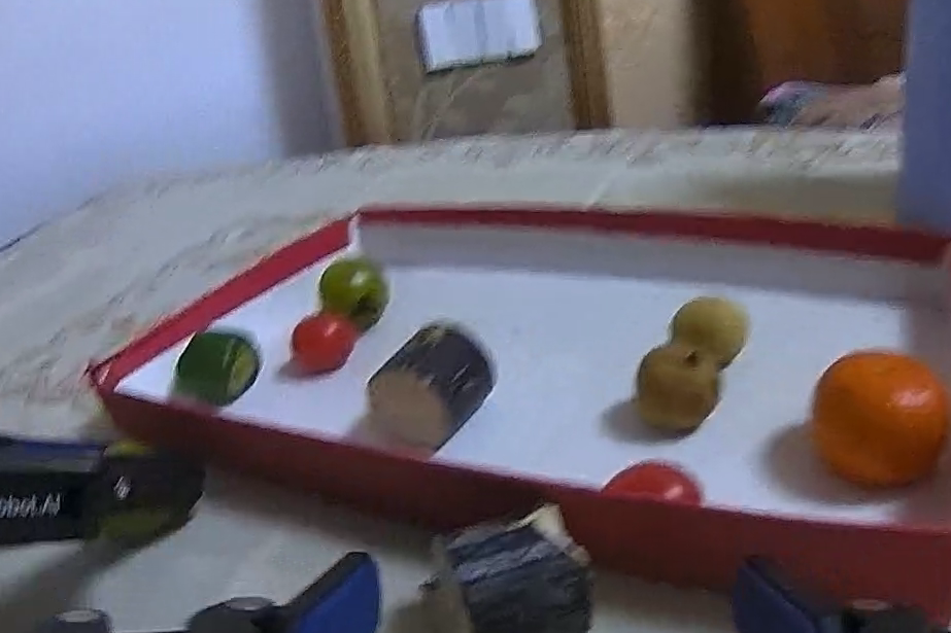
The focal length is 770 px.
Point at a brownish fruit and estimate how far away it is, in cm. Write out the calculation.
Pixel: (677, 380)
Opposite edges: (675, 431), (680, 343)
Size in pixels = √((680 - 675)² + (431 - 343)²) = 88 px
Real size ≈ 2.9 cm
Distance = focal length × real size / size in pixels = 770 × 2.9 / 88 = 25.4 cm
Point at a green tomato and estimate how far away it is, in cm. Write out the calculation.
Pixel: (350, 286)
Opposite edges: (323, 272), (386, 307)
Size in pixels = √((386 - 323)² + (307 - 272)²) = 72 px
Real size ≈ 3.5 cm
Distance = focal length × real size / size in pixels = 770 × 3.5 / 72 = 37.4 cm
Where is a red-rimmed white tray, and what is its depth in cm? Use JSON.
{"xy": [568, 295], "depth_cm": 36.0}
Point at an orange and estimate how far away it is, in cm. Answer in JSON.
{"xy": [877, 402], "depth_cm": 20.7}
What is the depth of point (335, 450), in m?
0.22
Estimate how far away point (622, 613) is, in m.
0.19
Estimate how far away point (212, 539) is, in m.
0.23
